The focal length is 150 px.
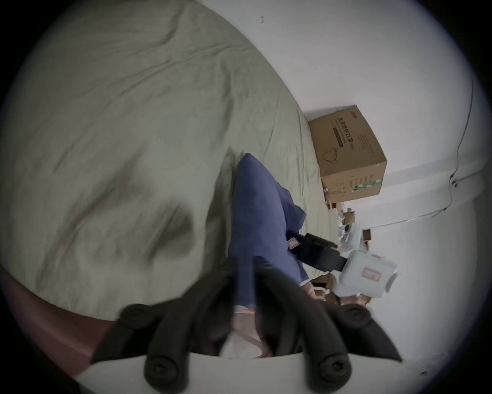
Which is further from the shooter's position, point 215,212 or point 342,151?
point 342,151

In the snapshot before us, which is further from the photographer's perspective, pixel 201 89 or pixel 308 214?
pixel 308 214

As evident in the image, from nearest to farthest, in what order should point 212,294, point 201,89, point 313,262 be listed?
point 212,294 → point 201,89 → point 313,262

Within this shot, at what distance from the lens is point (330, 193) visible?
1078 millimetres

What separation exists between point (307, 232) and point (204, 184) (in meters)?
0.38

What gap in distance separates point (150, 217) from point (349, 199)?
1441mm

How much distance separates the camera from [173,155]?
0.442 feet

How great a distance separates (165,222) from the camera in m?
0.12

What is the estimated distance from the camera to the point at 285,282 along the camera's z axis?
6.8 cm

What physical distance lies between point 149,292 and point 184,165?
0.421ft

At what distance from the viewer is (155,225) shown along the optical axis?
0.11 metres

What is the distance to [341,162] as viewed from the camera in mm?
832

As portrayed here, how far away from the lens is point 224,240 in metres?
0.17

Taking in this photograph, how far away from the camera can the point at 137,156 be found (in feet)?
0.34

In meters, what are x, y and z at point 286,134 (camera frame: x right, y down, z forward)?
(0.131, -0.209, 0.441)

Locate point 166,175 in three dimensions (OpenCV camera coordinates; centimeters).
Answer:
(-7.7, -2.1, 12.6)

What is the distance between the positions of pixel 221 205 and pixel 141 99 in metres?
0.16

